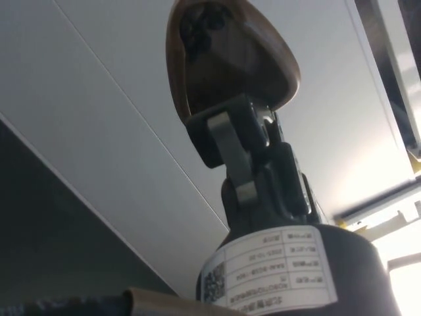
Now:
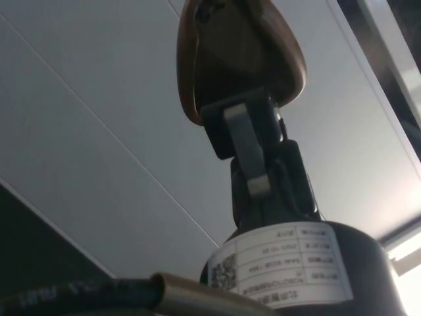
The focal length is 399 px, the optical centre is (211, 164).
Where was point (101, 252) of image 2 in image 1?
[95, 198]
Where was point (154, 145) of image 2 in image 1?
[155, 99]
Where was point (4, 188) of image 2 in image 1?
[5, 127]
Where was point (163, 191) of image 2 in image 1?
[159, 145]
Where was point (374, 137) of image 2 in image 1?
[364, 113]
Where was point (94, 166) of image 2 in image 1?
[95, 114]
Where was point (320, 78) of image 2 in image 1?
[320, 50]
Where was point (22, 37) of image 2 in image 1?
out of view
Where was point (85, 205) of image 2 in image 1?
[84, 152]
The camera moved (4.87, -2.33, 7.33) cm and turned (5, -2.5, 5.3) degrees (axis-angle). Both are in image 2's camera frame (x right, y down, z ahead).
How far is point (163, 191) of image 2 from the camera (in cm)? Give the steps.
Match in image 1: (159, 145)
Lens distortion: small
With the camera's turn undone = (159, 145) rotated by (-5, 2.5, -5.3) degrees = (177, 184)
Parallax in x = 177 − 163 = 14 px
Pixels from centre = 177 − 211 = -34 px
Depth = (focal length × move right − pixels from centre × move ahead) / parallax = (399 × 4.87 − (-34) × 7.33) / 14 = (1943.13 − (-249.22)) / 14 = 2192.35 / 14 = 156.6 cm
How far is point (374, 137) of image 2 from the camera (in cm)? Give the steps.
Match in image 1: (364, 113)
Lens distortion: small
With the camera's turn undone = (364, 113) rotated by (-5, 2.5, -5.3) degrees = (379, 133)
Parallax in x = 379 − 374 = 5 px, too small to triangulate
Estimated depth ≈ 158.6 cm
